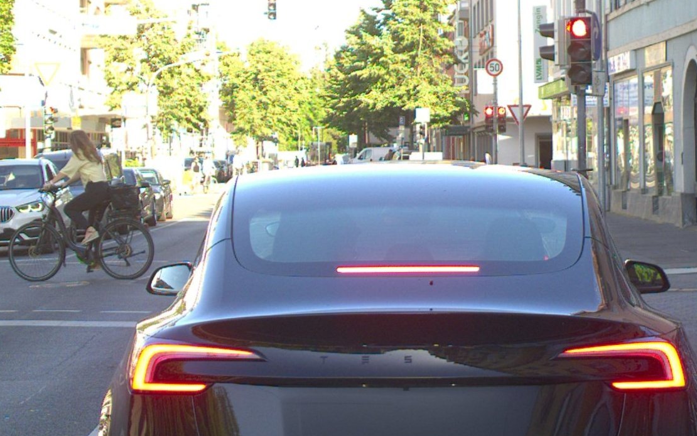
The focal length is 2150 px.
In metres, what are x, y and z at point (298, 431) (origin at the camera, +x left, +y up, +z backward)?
(0.13, -0.56, -5.69)

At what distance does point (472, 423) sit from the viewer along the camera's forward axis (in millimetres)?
5737

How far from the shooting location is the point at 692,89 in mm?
43672

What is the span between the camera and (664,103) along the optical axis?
159 ft

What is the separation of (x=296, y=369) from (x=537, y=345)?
2.15ft

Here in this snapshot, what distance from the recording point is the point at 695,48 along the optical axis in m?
43.3

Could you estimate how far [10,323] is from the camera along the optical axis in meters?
19.1

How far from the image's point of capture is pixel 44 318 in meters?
19.6

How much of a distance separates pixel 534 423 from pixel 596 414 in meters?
0.17

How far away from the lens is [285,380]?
591 cm

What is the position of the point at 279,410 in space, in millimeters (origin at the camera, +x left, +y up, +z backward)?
(183, -507, -5719)

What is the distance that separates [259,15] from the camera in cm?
6457

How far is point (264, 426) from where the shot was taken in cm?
568

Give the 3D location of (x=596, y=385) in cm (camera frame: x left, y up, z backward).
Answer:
(-66, -45, -577)
